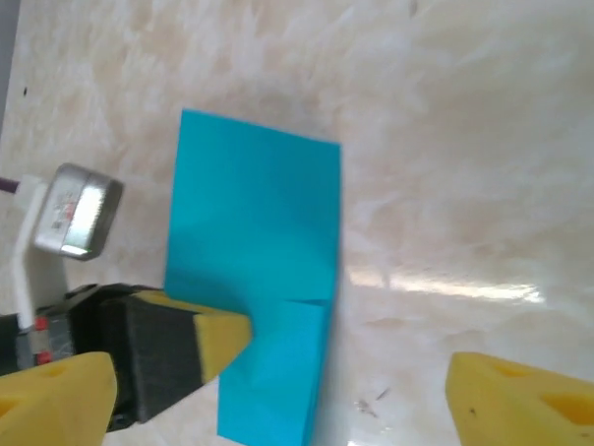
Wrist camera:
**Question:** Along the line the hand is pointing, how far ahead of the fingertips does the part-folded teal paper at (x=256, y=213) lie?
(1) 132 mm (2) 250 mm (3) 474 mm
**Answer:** (1)

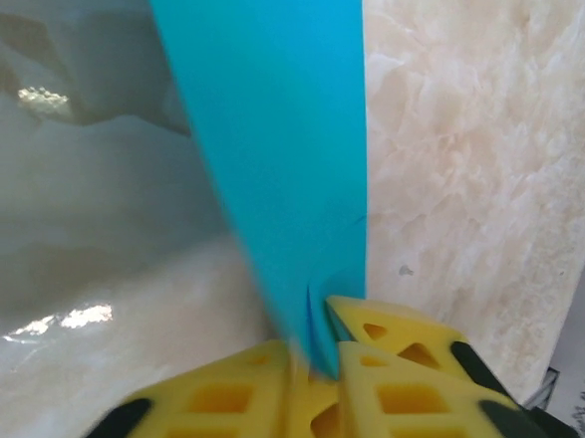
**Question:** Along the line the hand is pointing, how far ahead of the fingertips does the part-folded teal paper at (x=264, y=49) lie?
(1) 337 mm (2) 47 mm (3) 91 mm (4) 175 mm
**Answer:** (2)

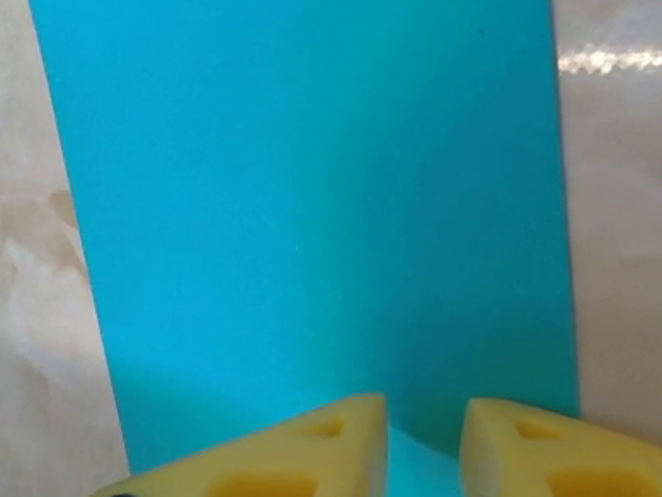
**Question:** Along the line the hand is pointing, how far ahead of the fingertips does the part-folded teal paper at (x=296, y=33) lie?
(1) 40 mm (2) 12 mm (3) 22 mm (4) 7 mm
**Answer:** (3)

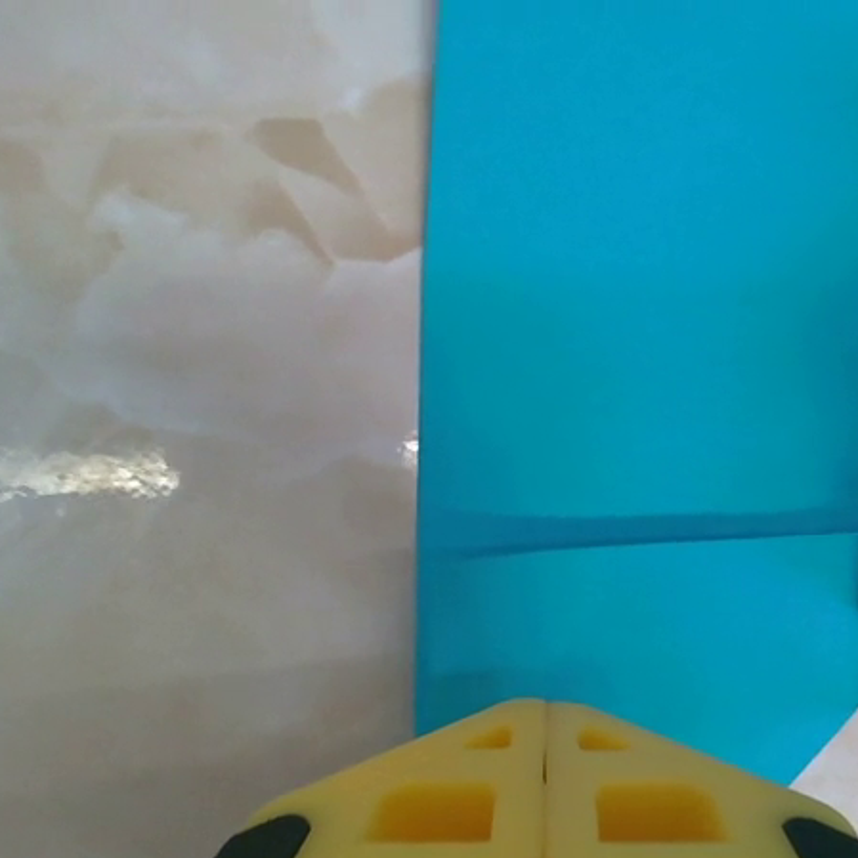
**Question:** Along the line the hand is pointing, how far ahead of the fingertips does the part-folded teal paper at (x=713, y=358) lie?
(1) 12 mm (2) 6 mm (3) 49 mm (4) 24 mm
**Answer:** (3)

